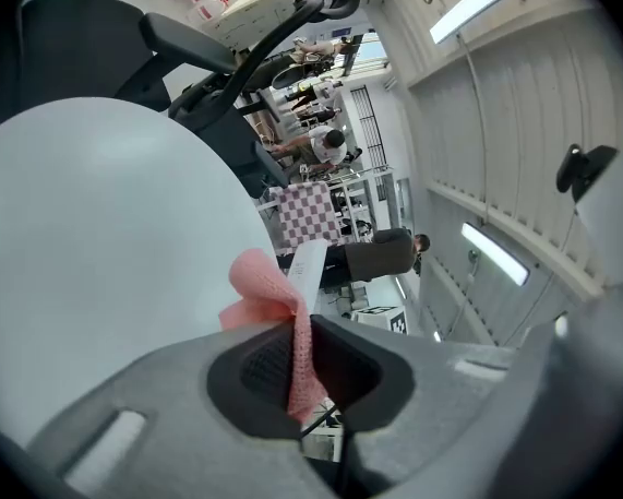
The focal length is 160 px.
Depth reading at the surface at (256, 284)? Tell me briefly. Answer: Close to 0.4 ft.
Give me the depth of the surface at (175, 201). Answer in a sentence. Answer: It's 0.5 ft away.
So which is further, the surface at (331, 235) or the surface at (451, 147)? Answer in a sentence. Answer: That's the surface at (451, 147).
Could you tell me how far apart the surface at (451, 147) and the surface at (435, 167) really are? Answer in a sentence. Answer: I'd say 1.9 ft.
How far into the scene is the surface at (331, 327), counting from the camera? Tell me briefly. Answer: About 0.3 ft from the camera.
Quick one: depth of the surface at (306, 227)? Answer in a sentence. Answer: The surface at (306, 227) sits about 5.1 ft away.
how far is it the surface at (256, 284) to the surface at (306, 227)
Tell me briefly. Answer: Looks like 4.8 ft.
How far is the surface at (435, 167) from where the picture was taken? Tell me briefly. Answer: Roughly 8.0 ft.
